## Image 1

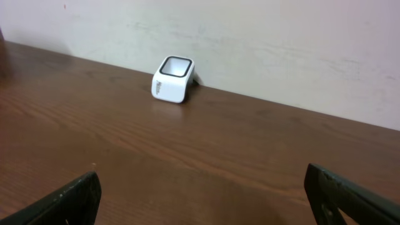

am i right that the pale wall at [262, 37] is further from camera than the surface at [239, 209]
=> Yes.
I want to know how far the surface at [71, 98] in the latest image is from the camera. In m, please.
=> Close to 0.481 m.
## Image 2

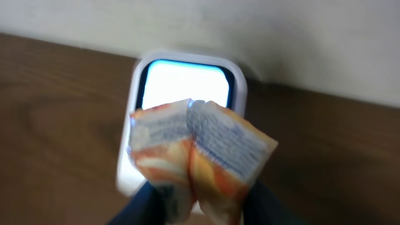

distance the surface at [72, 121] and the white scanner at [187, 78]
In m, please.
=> Looks like 0.162 m.
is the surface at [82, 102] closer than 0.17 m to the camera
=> No.
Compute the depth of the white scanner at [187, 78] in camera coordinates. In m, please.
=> About 0.154 m from the camera.
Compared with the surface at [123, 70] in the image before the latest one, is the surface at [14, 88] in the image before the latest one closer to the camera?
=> Yes.
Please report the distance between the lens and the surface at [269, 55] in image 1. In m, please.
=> 0.540 m or so.
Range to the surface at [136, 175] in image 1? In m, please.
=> The camera is 0.307 m from the surface at [136, 175] in image 1.
